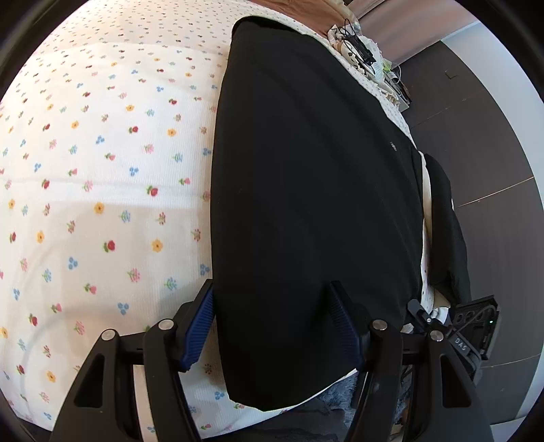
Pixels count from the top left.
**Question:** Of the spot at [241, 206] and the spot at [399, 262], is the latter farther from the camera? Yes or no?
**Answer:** yes

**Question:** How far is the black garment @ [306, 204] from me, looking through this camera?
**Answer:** approx. 14.7 cm

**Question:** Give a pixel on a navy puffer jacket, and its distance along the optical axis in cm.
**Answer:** not found

